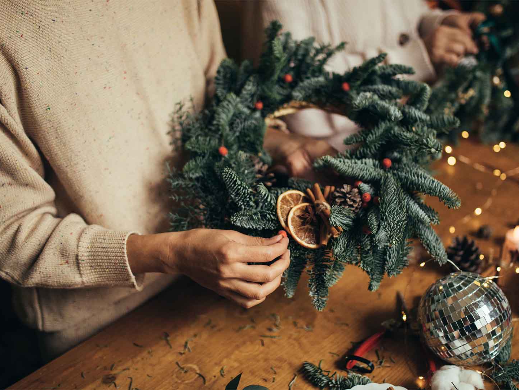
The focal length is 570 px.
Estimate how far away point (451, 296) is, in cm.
59.6
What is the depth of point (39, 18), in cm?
60.5
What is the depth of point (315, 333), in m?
0.680
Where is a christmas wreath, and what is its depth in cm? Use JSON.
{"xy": [300, 203], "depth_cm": 62.2}
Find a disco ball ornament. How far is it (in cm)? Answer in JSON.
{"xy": [465, 319], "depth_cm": 58.5}
